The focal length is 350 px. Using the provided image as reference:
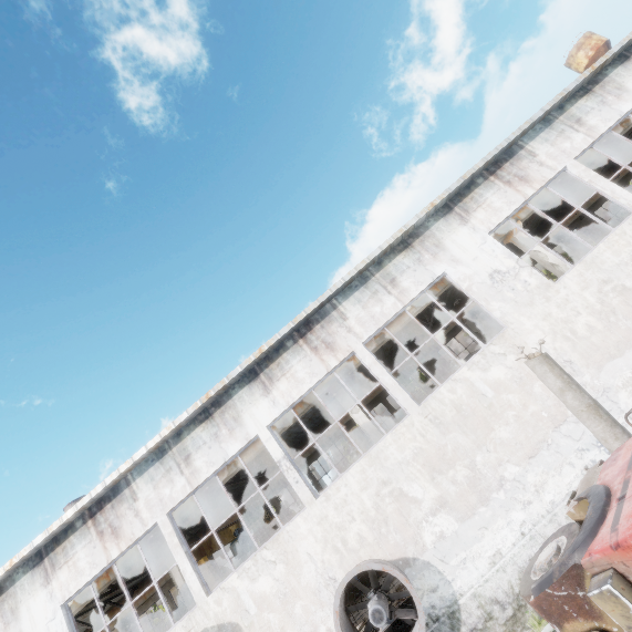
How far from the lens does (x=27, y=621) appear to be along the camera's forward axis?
37.1ft

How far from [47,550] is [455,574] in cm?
1266

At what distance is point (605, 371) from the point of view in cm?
989

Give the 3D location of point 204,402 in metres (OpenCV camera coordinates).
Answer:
(-3.67, 2.84, 11.80)

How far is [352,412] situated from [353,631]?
635 cm

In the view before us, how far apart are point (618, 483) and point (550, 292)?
7832 mm

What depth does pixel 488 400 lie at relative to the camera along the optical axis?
33.9 feet

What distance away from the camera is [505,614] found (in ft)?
28.8

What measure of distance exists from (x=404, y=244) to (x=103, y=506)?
13.4 meters

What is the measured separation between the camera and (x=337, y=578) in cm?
982

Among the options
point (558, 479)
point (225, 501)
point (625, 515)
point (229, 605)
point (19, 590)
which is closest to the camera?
point (625, 515)

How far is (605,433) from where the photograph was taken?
5.53m

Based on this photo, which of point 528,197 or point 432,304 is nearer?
point 528,197

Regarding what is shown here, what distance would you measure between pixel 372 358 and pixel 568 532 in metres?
6.94

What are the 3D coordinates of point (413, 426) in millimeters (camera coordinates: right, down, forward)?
(2902, 3287, 10562)

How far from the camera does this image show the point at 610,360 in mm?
9948

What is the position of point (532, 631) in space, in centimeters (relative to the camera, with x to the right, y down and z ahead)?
(517, 750, 852)

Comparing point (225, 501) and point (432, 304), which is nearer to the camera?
point (432, 304)

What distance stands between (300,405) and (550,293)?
9.68 metres

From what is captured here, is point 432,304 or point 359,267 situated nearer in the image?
point 359,267

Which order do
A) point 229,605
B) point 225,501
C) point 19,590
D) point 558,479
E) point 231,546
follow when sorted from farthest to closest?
point 225,501 → point 231,546 → point 19,590 → point 229,605 → point 558,479

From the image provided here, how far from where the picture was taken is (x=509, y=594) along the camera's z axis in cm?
889

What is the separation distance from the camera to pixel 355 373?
974 inches
